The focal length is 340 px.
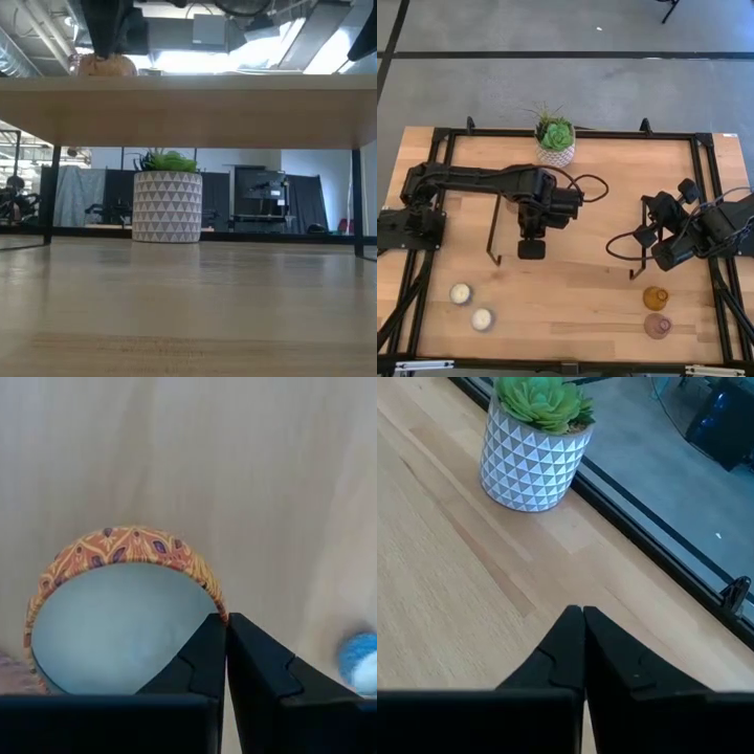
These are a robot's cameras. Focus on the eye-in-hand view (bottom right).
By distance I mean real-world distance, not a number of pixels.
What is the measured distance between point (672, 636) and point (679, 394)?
310.0 cm

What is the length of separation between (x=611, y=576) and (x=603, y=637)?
0.375 meters

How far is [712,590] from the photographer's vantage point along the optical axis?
47.3 centimetres

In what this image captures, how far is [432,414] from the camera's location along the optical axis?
53.5 centimetres

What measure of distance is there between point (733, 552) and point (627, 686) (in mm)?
2232

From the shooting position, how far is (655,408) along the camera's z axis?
2.856 m

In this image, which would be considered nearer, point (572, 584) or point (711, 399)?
point (572, 584)

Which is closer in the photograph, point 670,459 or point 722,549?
point 722,549

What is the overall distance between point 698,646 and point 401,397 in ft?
1.904

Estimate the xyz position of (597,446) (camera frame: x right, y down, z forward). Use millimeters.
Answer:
(210, -788, 2255)

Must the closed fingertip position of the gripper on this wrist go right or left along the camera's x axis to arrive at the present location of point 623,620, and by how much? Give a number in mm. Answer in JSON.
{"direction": "right", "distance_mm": 64}

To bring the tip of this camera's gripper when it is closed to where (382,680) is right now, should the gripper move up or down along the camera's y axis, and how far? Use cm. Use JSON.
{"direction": "down", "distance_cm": 8.5}

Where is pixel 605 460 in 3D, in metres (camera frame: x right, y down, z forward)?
(0.258, -0.678, 2.197)

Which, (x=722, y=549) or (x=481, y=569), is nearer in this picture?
(x=481, y=569)

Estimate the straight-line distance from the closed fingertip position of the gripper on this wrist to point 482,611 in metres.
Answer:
0.275

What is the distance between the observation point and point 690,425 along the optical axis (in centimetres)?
270.2

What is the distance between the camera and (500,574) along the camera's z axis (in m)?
0.399

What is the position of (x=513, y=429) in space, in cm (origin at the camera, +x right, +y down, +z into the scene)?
(-5.8, -15.2, 37.7)

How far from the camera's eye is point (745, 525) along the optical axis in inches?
89.38

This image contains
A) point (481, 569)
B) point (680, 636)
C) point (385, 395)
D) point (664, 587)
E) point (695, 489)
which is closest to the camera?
point (481, 569)

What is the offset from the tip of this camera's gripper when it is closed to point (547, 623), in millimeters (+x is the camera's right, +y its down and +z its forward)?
(-27, 47, 272)

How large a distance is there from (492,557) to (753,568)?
2.016 metres

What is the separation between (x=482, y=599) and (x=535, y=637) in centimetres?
7.2

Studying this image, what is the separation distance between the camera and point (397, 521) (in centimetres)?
39.6

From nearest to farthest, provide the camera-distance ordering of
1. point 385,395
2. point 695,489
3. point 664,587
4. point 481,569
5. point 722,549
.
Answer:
point 481,569, point 664,587, point 385,395, point 722,549, point 695,489

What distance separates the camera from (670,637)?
427 mm

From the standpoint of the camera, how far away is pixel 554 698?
34 millimetres
